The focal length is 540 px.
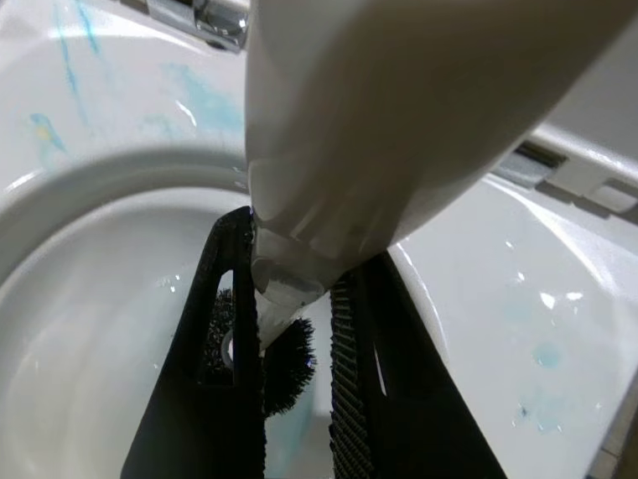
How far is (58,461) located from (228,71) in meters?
0.298

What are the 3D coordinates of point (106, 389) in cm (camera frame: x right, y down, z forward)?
(-16.3, 11.4, 39.2)

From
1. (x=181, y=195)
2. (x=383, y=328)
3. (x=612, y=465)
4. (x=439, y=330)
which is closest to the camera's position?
(x=383, y=328)

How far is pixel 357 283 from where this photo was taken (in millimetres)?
102

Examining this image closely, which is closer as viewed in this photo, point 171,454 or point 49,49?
point 171,454

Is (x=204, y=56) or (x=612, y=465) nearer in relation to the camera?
(x=204, y=56)

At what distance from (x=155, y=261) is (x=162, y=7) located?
0.176 meters

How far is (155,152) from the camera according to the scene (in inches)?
11.45

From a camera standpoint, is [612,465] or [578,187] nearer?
[578,187]

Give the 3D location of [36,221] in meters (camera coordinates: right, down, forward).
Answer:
(-0.167, -0.012, 0.299)

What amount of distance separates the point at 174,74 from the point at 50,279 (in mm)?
165

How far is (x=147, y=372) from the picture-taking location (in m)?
0.414

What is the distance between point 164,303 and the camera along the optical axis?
0.413 metres

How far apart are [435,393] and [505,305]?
215mm

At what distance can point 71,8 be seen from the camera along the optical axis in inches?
11.51

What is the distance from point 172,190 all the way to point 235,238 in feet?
0.771

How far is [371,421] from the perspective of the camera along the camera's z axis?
7.8cm

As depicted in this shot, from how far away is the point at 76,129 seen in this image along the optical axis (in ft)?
0.920

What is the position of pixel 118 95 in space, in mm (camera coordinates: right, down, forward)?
(-110, -80, 286)

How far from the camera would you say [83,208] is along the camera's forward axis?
12.63 inches

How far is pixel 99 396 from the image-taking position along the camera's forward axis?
0.389 m

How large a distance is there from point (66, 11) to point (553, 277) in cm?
29.9

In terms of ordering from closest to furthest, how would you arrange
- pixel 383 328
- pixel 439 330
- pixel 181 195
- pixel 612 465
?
pixel 383 328
pixel 439 330
pixel 181 195
pixel 612 465
